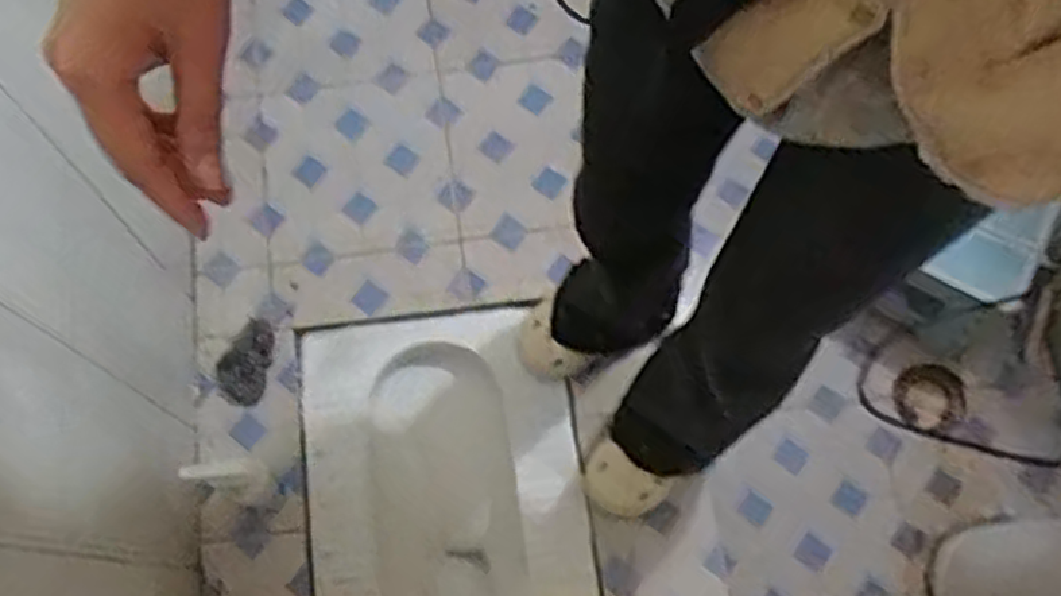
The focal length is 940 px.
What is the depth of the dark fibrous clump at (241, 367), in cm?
135.0
